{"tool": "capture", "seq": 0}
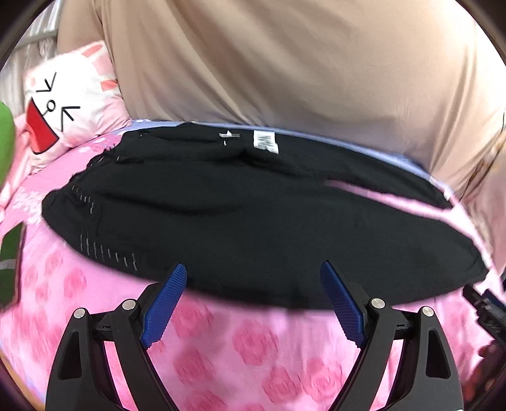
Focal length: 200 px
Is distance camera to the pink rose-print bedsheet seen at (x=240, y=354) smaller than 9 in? Yes.
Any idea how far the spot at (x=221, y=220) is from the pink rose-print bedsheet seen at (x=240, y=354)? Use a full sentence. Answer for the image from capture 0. The Euclidean distance from the spot at (x=221, y=220) to the pink rose-print bedsheet seen at (x=240, y=354) measures 4.9 in.
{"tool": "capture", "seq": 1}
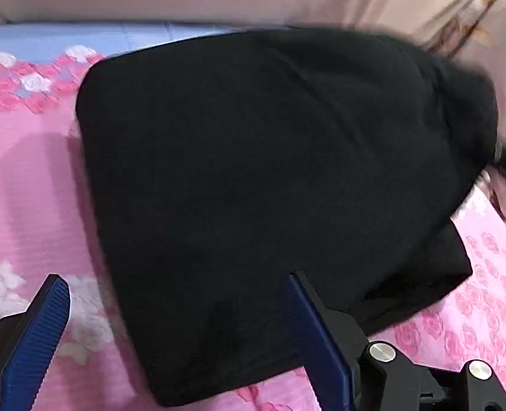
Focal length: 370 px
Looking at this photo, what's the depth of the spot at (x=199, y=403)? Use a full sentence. The estimated depth of the spot at (x=199, y=403) from the camera is 7.6 in.
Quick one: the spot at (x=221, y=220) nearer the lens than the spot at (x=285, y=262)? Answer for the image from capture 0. No.
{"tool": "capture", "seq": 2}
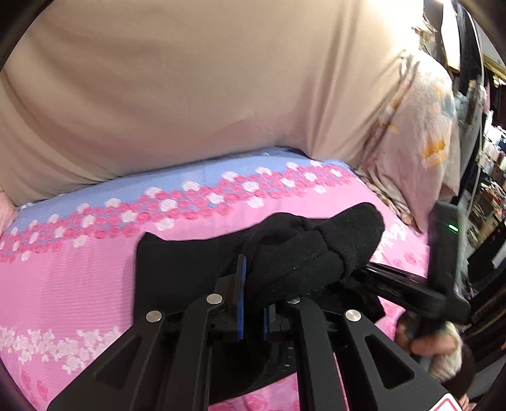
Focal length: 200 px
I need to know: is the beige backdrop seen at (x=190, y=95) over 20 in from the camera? No.
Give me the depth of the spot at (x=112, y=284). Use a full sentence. Measured from the camera, the spot at (x=112, y=284) is 9.3 in away.
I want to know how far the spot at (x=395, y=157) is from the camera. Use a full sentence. From the lens, the spot at (x=395, y=157) is about 19.5 in away.
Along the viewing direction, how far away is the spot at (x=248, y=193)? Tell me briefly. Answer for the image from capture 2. The spot at (x=248, y=193) sits 17.7 in from the camera.
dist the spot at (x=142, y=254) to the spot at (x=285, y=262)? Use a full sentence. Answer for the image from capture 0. The actual distance between the spot at (x=142, y=254) and the spot at (x=285, y=262) is close to 5.0 in.
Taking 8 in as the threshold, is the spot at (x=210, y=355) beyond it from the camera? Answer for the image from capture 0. No.
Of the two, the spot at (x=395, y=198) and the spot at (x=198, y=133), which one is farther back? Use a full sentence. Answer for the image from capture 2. Of the spot at (x=395, y=198) and the spot at (x=198, y=133), the one farther from the camera is the spot at (x=395, y=198).
